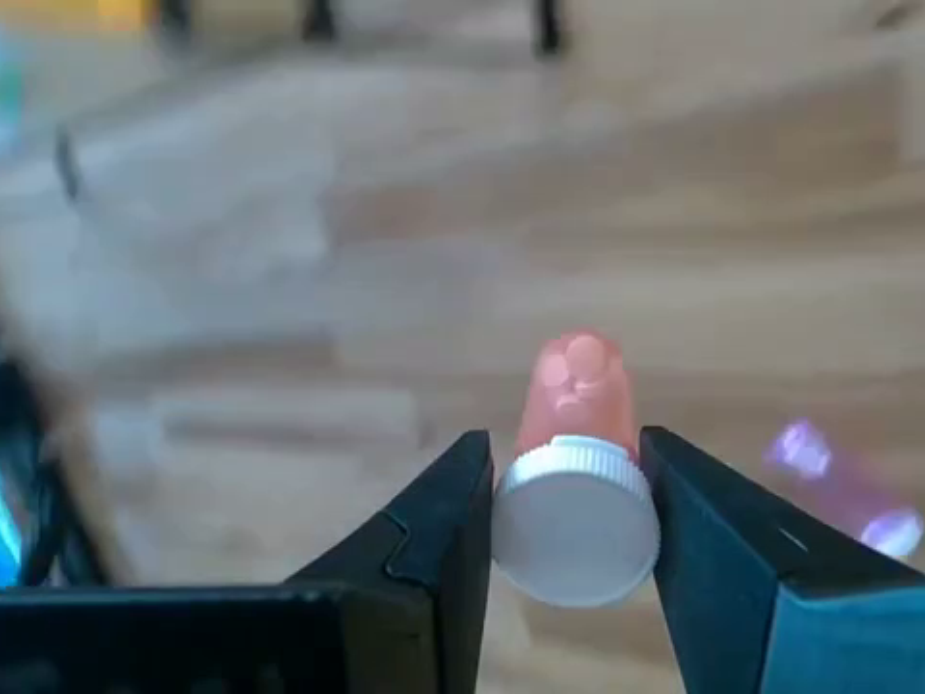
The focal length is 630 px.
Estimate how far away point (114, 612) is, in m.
0.04
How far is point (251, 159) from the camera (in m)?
0.37
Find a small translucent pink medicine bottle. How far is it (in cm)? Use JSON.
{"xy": [573, 517], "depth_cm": 8.7}
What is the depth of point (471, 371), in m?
0.35
